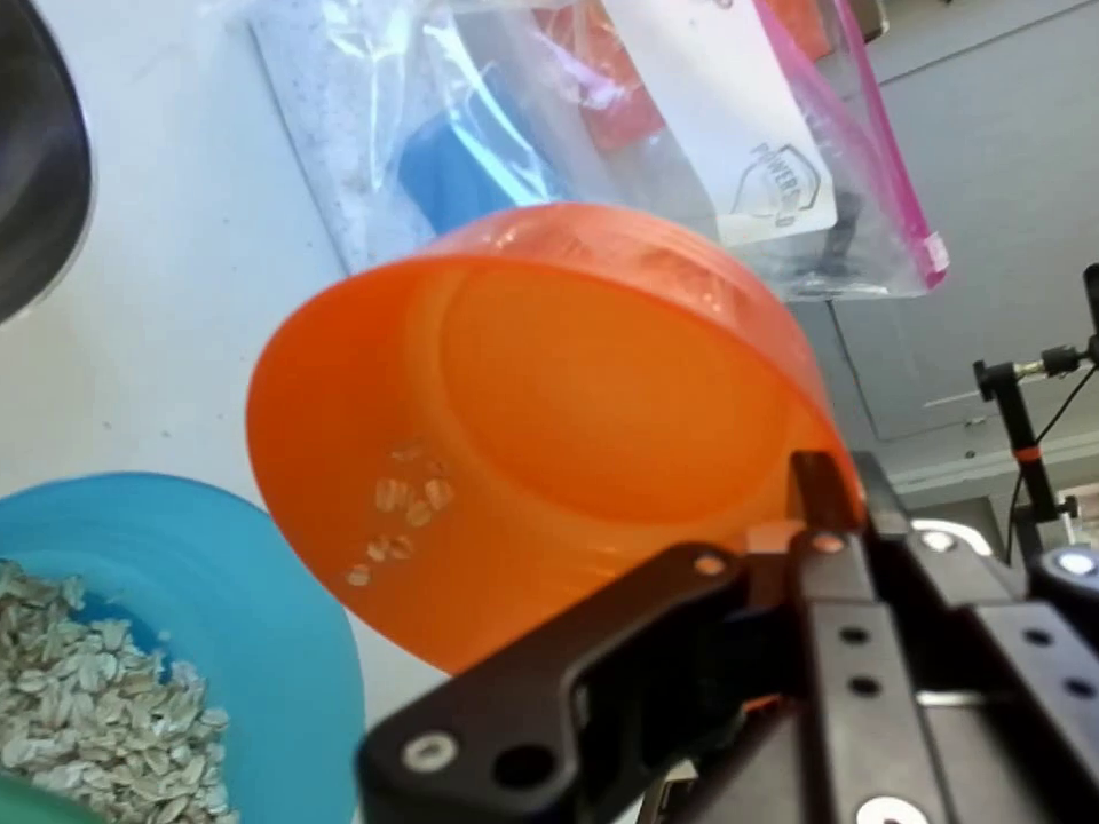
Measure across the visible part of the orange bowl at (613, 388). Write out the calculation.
Real span ≈ 10.6 cm
Opposite edges: (275, 519), (797, 326)
Span in the image = √((797 − 275)² + (519 − 326)²) = 557 px
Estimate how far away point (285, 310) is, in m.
0.304
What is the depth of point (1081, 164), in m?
1.278
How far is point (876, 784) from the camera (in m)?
0.072
